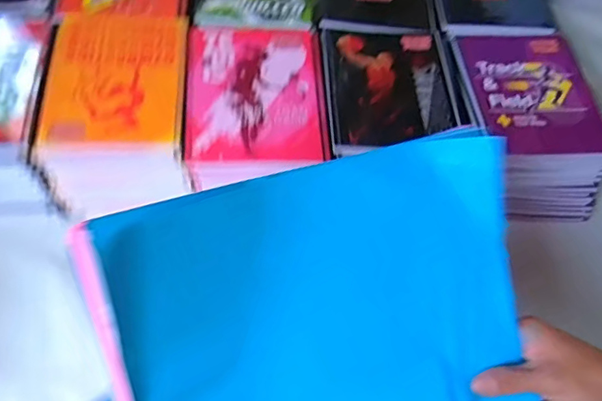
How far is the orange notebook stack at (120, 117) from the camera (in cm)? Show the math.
Opposite edges: (102, 13), (102, 215)
Actual size ≈ 24.2 cm
Size in pixels = 215 − 13 = 202 px
Focal length ≈ 510 px
Distance from the camera = focal length × actual size / size in pixels = 510 × 24.2 / 202 = 61.1 cm
